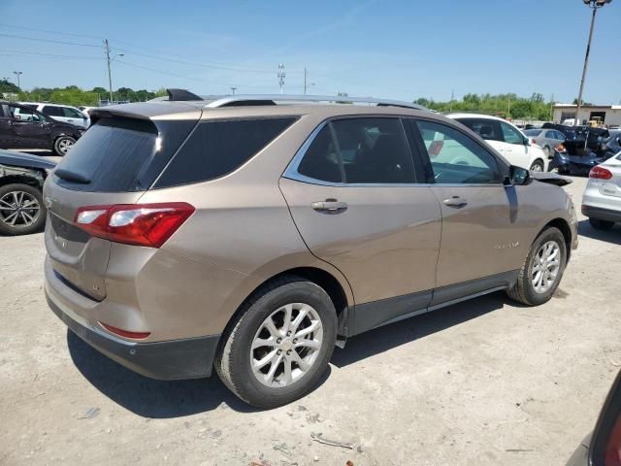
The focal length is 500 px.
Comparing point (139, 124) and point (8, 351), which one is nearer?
point (139, 124)

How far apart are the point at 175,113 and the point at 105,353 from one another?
1.32 m

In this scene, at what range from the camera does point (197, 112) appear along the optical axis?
2.69 metres

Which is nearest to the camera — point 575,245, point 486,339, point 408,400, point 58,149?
point 408,400

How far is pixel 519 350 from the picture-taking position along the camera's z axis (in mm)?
3818

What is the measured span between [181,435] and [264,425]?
454mm

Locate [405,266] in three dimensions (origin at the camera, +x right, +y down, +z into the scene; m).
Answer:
(0.65, 0.23, 3.39)

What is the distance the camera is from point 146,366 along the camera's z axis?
251cm

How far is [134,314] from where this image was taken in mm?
2420

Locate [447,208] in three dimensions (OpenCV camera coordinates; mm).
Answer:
(996, -179, 3596)

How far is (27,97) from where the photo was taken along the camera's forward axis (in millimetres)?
63875

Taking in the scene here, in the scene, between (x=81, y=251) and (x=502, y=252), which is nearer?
(x=81, y=251)

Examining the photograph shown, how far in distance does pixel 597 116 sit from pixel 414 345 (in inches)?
3123

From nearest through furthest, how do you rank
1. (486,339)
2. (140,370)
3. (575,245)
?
(140,370), (486,339), (575,245)

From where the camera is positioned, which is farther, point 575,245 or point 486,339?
point 575,245

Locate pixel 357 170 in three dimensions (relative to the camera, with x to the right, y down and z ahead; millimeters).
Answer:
(303, -403, 3195)

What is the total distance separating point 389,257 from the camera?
10.7 feet

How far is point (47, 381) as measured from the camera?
3184 mm

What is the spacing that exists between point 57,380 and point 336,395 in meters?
1.80

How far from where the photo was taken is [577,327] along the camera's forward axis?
4.29 m

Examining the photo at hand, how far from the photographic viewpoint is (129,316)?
2.43m

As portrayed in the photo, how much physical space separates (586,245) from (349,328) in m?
5.61

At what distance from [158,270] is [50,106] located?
20253mm
